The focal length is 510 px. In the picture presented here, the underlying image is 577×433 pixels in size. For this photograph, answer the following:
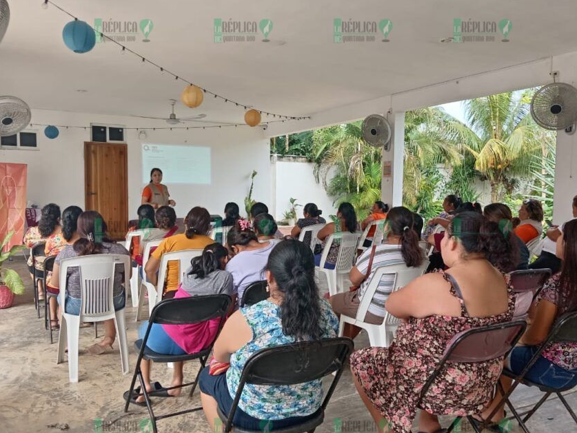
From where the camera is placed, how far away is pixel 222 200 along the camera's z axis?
12.3 metres

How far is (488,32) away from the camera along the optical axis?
5.03m

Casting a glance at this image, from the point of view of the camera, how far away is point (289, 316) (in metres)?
1.74

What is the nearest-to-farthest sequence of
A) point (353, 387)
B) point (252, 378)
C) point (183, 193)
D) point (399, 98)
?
point (252, 378) → point (353, 387) → point (399, 98) → point (183, 193)

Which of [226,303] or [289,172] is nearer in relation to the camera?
[226,303]

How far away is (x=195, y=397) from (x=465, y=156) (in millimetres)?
10275

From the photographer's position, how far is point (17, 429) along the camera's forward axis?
257 centimetres

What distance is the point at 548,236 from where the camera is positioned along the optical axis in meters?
4.33

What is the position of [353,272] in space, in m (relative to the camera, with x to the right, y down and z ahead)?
(0.40, 0.34, 3.07)

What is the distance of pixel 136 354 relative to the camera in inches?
146

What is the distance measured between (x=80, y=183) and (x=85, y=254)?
25.9 ft

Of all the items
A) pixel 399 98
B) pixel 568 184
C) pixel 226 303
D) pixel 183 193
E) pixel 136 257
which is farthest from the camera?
pixel 183 193

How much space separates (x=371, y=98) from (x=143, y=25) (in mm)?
4887

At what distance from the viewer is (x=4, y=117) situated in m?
5.33

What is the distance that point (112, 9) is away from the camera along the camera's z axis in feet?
15.1

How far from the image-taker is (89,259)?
10.6ft

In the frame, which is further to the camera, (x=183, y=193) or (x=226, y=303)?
(x=183, y=193)

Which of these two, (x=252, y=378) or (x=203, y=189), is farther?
(x=203, y=189)

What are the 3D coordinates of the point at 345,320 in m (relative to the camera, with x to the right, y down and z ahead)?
(0.36, 0.66, 3.18)

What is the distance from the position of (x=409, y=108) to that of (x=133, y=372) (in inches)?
246

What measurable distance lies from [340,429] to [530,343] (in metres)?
1.02

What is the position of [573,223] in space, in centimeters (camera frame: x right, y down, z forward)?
(126, 3, 221)

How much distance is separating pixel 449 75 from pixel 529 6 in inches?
105
